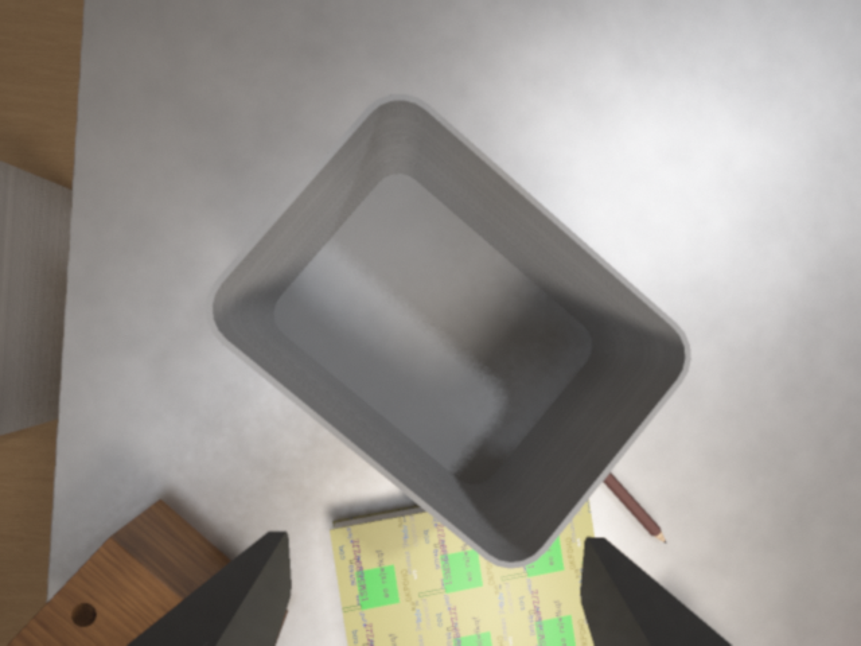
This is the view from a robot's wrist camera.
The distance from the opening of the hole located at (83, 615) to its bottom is 12 mm.
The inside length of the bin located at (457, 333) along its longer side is 190 mm.
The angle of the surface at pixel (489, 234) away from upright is 1 deg.
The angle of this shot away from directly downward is 4 deg.
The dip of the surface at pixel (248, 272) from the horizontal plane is 90 deg.
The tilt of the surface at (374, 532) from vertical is 90 deg.
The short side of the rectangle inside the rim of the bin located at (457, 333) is 137 mm.
